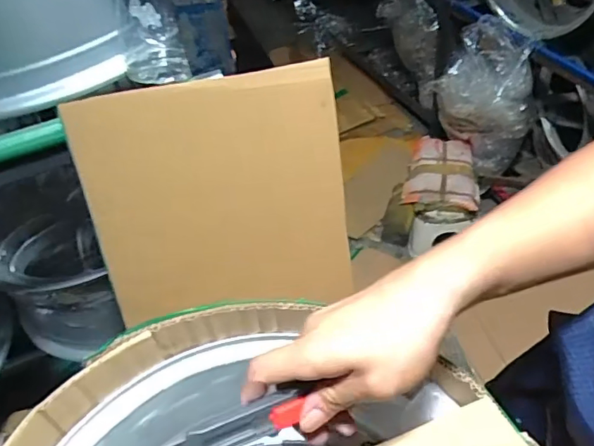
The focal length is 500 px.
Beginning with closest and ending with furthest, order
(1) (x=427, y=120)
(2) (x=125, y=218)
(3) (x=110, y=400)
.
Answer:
(3) (x=110, y=400) → (2) (x=125, y=218) → (1) (x=427, y=120)

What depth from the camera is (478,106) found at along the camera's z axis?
158.9cm

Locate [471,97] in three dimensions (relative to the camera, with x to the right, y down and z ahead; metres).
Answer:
(0.554, -0.400, 1.582)

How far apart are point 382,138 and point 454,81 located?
826 millimetres

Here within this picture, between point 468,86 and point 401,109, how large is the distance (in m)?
1.098

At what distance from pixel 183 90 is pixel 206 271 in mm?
206

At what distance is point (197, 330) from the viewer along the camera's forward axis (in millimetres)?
499

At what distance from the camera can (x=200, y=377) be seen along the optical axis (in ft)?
1.623

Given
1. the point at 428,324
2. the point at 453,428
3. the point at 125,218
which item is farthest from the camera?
the point at 125,218

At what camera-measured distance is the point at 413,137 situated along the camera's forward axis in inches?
98.81

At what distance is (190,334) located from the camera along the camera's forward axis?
0.498 meters

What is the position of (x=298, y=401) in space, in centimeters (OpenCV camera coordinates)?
(0.1, 12.0, 34.5)

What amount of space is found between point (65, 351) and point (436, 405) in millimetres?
748

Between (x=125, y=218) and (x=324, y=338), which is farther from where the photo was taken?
(x=125, y=218)

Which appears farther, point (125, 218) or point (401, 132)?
point (401, 132)

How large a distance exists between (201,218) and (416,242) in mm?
1352

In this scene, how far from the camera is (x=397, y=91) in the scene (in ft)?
9.137

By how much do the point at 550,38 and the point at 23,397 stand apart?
1755 millimetres

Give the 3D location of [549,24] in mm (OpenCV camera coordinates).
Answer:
(797, -628, 1557)

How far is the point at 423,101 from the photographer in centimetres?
236.6

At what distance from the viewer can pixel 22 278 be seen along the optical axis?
84.9cm

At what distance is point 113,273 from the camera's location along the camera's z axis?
0.550m
